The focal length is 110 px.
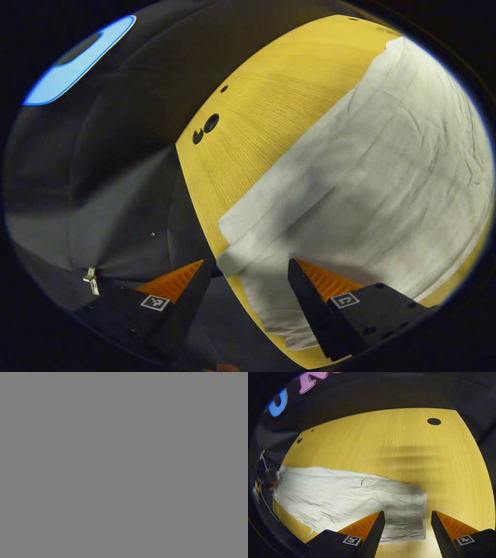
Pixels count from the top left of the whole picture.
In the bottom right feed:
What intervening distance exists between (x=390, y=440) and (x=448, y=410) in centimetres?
35.8

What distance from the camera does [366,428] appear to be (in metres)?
0.445

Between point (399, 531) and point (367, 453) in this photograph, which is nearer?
point (399, 531)

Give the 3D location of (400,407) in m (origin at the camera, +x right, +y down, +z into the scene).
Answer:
(0.121, -0.331, 0.452)

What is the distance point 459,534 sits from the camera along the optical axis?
52 mm

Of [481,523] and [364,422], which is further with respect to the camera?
[364,422]

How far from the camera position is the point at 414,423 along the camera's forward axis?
1.207 ft

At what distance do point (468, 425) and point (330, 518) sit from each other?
0.759 m

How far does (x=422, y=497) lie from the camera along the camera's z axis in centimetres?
20.6

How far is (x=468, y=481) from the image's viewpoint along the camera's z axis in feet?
0.588

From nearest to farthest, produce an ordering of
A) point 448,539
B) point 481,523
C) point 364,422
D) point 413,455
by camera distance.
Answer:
point 448,539 → point 481,523 → point 413,455 → point 364,422

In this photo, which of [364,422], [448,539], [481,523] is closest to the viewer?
[448,539]

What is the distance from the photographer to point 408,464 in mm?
271

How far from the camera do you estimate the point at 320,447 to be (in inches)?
19.74

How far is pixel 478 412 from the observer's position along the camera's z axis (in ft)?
0.853

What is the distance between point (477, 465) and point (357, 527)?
0.335 meters

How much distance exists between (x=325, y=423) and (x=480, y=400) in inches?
37.53

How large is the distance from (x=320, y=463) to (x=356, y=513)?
11.78 inches

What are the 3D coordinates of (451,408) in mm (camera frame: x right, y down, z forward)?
(358, -332, 344)

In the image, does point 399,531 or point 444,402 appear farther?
point 444,402

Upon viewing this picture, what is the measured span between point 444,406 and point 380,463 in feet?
1.441

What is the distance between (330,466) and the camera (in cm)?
38.0

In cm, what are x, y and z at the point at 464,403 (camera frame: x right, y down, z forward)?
(40.0, -35.0, 27.8)
